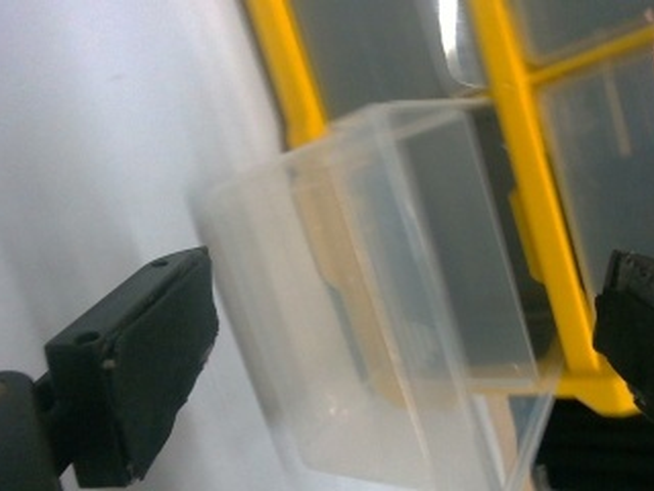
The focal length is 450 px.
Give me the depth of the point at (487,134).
Maybe 6.8 in.
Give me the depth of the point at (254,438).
Maybe 7.3 in.
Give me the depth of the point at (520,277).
Maybe 7.3 in.
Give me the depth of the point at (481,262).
Maybe 6.9 in.
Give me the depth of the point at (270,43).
Maybe 8.6 in.
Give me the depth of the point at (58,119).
Maybe 5.9 in.
